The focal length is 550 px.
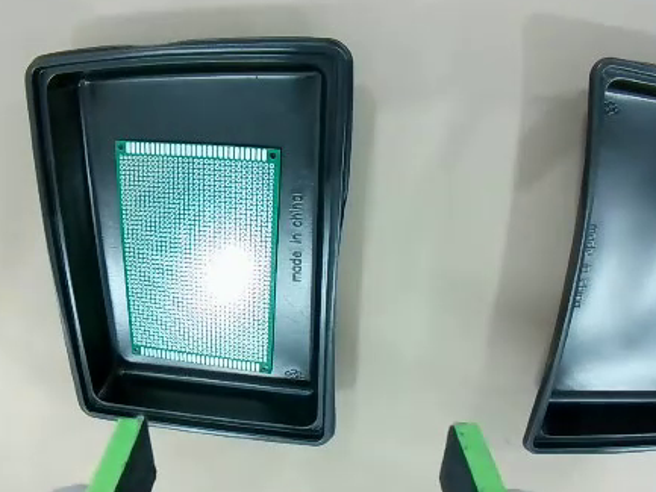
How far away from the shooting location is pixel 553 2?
0.204 meters

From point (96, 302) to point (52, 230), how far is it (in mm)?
53

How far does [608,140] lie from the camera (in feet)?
0.725

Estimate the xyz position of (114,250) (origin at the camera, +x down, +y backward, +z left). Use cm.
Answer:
(0.1, -26.3, 10.9)

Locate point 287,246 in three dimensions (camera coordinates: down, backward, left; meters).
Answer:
(0.000, -0.254, 0.019)

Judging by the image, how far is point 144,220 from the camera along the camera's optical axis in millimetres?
256

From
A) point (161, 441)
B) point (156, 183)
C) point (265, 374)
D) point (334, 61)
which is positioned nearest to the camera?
point (334, 61)

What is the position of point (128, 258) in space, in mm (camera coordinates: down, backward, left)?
(5, -264, 102)

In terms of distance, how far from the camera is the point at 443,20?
0.698 feet

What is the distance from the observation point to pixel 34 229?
0.263 metres

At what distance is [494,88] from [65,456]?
348 millimetres

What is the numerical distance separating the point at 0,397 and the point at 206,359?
6.53 inches

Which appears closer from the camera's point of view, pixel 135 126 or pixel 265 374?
pixel 135 126

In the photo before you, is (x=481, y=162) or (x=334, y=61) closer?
(x=334, y=61)

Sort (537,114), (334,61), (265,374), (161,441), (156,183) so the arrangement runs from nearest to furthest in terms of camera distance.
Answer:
(334,61), (537,114), (156,183), (265,374), (161,441)

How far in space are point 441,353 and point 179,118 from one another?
17.2 cm

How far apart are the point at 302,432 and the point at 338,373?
37mm

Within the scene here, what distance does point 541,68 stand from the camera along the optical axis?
0.216m

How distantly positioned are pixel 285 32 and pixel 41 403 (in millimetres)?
272

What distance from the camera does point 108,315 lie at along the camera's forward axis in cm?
27.6

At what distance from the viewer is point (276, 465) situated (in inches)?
12.14

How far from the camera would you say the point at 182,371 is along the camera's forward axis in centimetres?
28.7
